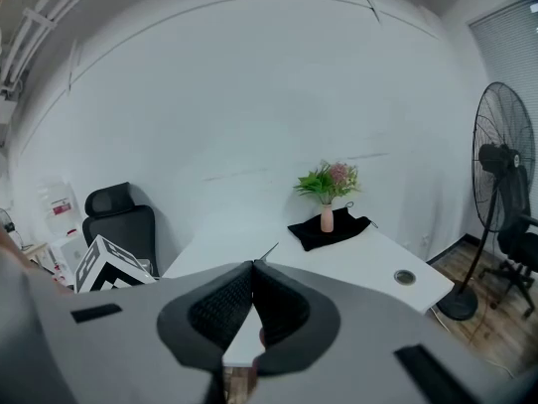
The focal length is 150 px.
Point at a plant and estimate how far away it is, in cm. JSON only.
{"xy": [330, 182], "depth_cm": 57.0}
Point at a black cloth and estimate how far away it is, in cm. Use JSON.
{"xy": [347, 227], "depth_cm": 59.3}
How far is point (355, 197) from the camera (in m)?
0.714
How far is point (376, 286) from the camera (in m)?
0.285
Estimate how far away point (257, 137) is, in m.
0.676
